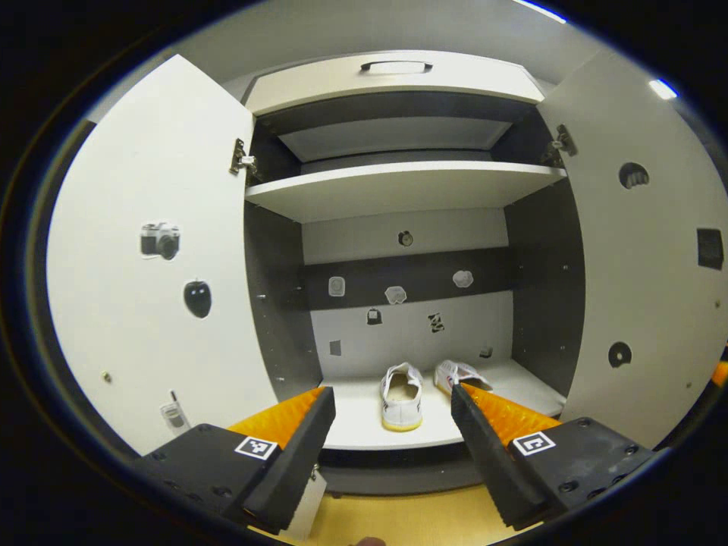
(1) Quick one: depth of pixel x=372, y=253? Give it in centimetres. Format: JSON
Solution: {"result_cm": 54.4}
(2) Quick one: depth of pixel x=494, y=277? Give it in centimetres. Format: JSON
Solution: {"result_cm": 49.7}
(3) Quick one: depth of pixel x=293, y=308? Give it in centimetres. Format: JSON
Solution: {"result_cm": 46.7}
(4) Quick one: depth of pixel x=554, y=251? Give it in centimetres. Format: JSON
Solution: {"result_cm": 31.5}
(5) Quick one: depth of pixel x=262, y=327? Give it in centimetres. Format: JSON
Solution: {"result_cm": 33.3}
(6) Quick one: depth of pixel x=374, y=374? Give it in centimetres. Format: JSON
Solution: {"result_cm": 54.1}
